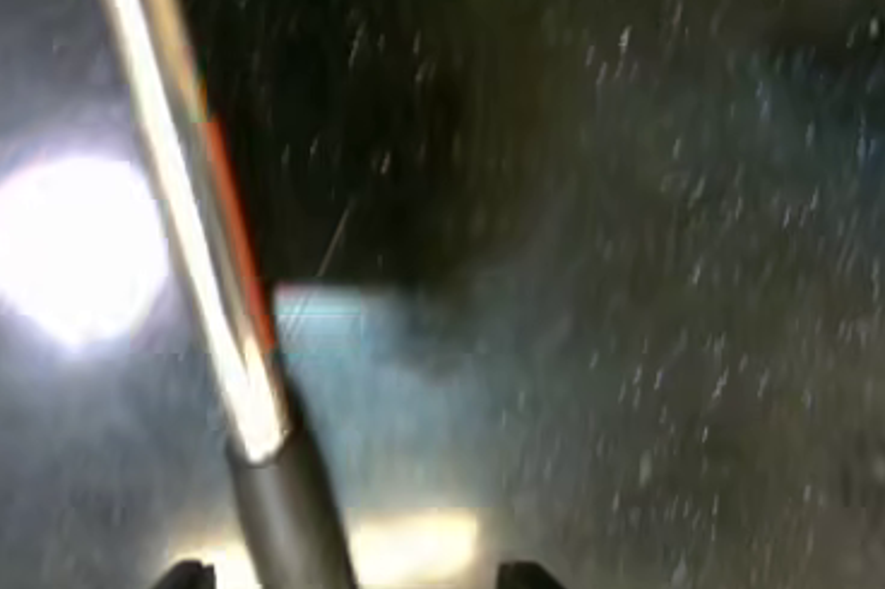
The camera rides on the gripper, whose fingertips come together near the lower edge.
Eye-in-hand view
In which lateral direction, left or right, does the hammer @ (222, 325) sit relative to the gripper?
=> left
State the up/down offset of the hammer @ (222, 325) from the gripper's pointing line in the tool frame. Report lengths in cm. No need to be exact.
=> up: 2
